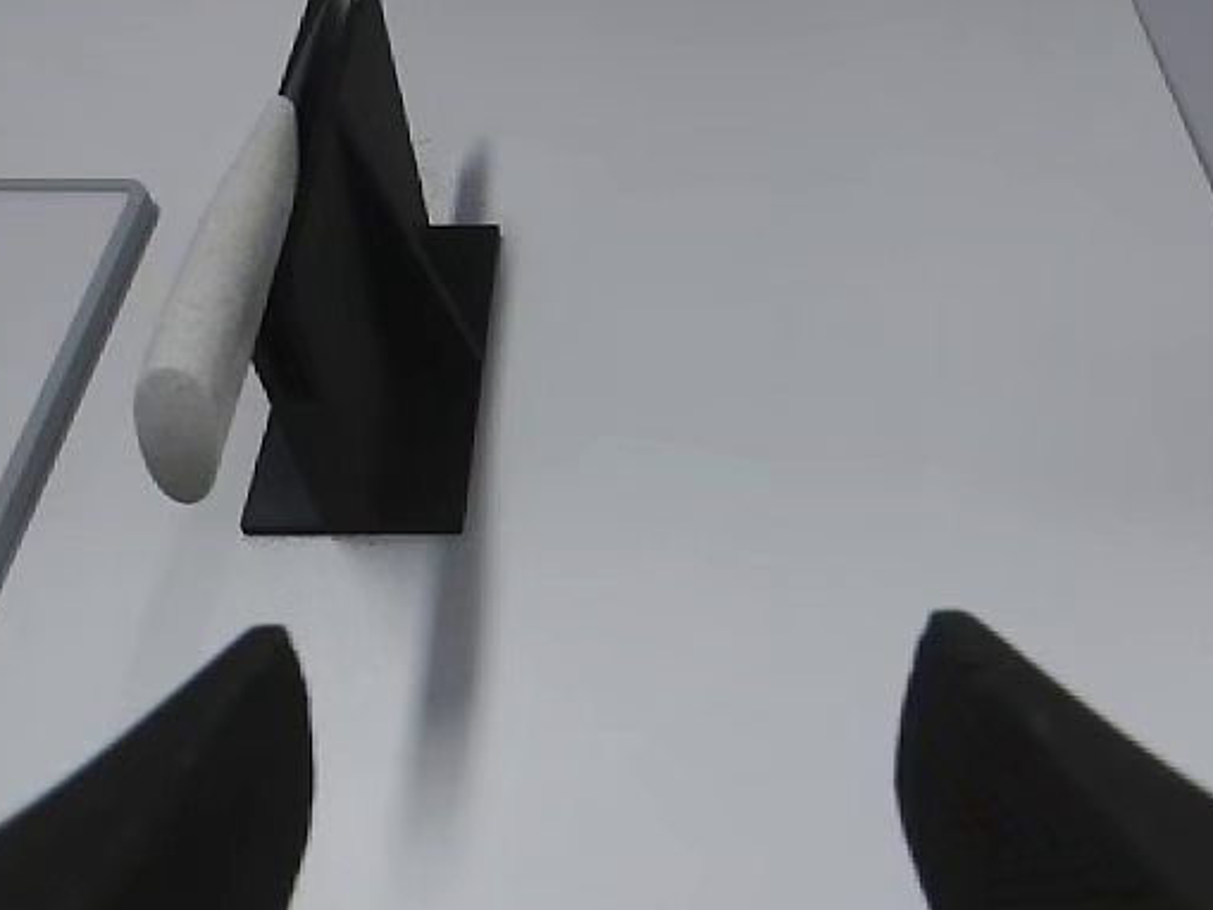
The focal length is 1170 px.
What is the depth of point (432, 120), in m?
0.55
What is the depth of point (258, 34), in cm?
59.0
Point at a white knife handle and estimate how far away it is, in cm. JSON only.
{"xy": [213, 315], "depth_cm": 27.3}
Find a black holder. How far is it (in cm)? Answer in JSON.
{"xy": [375, 322], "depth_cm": 40.8}
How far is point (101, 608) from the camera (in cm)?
39.7
